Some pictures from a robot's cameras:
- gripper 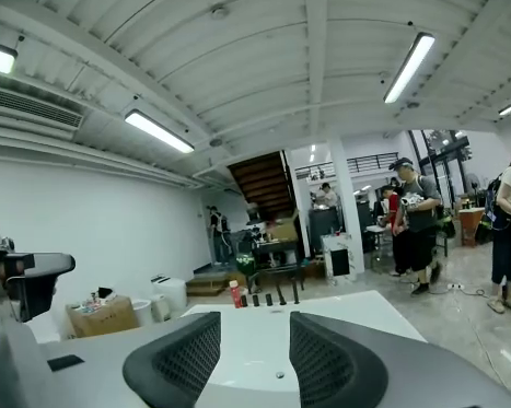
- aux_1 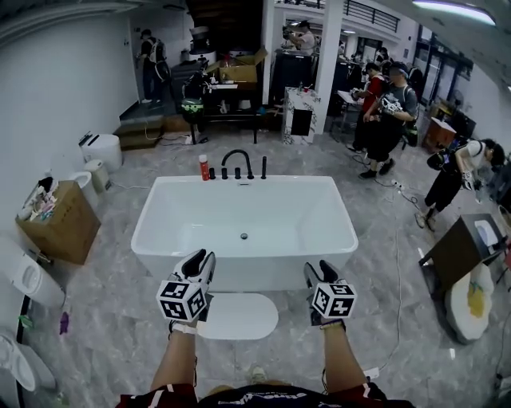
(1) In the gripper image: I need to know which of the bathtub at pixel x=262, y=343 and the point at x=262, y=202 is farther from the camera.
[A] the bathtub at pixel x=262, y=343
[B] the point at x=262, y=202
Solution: B
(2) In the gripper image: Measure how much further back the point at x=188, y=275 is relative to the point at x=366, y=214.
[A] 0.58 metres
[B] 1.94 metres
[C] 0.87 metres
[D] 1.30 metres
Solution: A
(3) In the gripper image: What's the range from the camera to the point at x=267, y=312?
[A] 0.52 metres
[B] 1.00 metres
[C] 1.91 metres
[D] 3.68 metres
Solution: B
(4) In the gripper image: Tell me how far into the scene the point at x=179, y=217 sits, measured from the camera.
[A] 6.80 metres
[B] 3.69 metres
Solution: B
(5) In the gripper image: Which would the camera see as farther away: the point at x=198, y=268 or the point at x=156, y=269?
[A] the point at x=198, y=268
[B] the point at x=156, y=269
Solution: A
